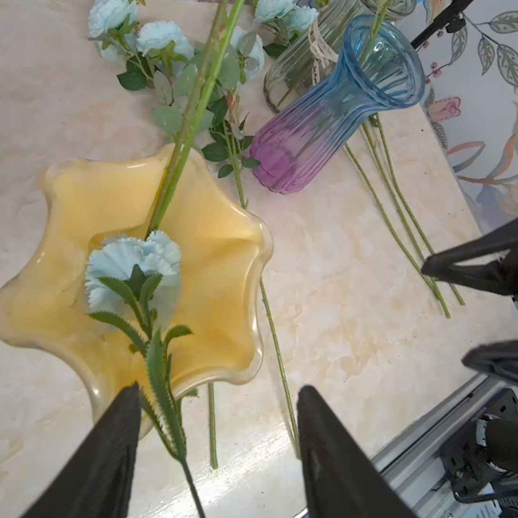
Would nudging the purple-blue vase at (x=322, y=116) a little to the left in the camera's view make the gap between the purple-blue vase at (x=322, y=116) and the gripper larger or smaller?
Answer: smaller
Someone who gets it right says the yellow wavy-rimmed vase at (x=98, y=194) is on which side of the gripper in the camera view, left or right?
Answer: left
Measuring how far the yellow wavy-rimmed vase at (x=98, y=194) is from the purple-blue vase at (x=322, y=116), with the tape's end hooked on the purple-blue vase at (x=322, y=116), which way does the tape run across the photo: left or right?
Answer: left
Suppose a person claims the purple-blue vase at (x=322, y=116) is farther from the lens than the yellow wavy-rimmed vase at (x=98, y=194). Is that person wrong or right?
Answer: right
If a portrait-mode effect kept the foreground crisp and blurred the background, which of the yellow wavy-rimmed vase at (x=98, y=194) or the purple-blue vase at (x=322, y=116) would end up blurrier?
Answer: the purple-blue vase
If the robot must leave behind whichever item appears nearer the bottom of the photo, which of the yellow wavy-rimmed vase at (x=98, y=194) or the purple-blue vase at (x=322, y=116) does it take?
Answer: the purple-blue vase
